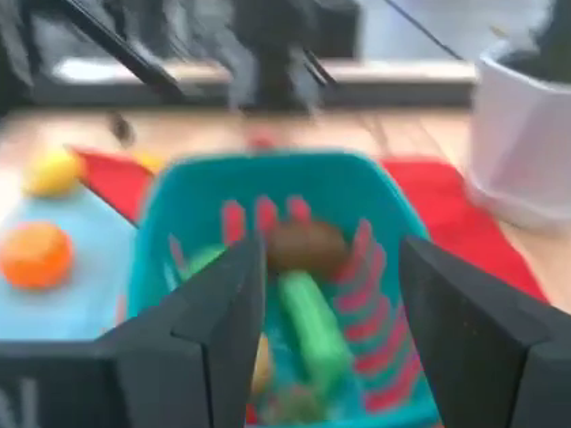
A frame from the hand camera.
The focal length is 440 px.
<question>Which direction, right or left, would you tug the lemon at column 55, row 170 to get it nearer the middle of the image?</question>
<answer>right</answer>
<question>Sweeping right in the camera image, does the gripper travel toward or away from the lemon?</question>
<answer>away from</answer>
